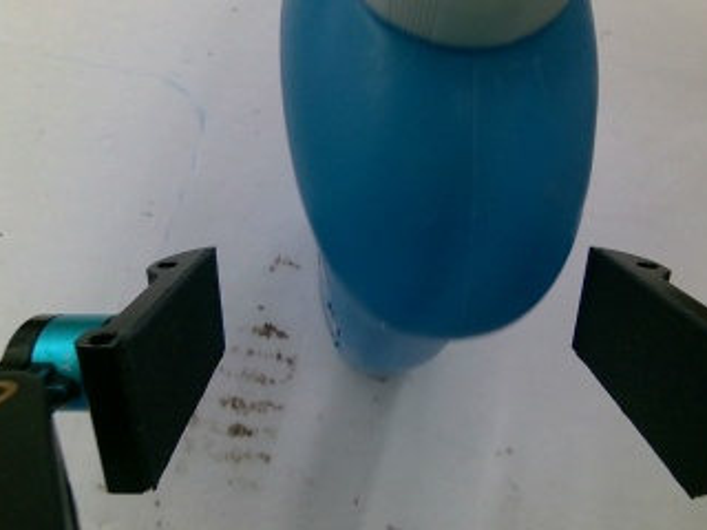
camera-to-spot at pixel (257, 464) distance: 209 mm.
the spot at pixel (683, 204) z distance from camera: 244 mm.
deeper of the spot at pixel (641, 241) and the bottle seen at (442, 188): The spot at pixel (641, 241).
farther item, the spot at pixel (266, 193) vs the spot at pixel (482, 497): The spot at pixel (266, 193).
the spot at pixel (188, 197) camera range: 240 mm.
